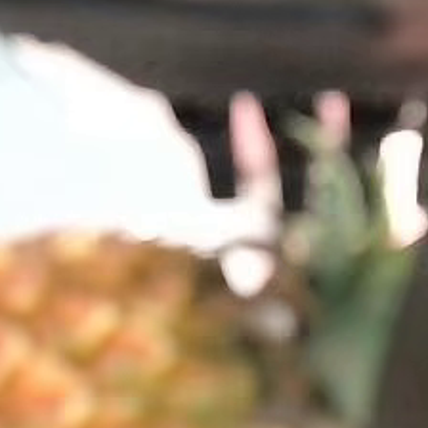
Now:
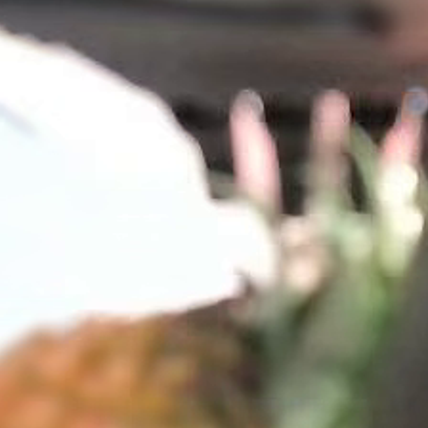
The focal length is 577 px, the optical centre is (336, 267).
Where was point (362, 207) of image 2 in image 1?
hidden
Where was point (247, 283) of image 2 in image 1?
moved
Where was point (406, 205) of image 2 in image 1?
hidden
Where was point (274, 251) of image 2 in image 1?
hidden
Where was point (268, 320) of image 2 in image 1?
moved
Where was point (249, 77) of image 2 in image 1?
on the gripper
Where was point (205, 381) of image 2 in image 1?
moved
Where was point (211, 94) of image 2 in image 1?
on the gripper
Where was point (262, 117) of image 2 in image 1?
on the gripper
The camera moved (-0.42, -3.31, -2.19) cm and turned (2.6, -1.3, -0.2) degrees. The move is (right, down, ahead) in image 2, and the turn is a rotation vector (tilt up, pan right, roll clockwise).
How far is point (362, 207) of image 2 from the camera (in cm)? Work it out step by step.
Same point in image 1: hidden, so can't triangulate
Depth by eye ≈ 14.8 cm
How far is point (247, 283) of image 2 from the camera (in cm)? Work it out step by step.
Same point in image 1: it moved, so can't triangulate
Depth by eye ≈ 16.1 cm
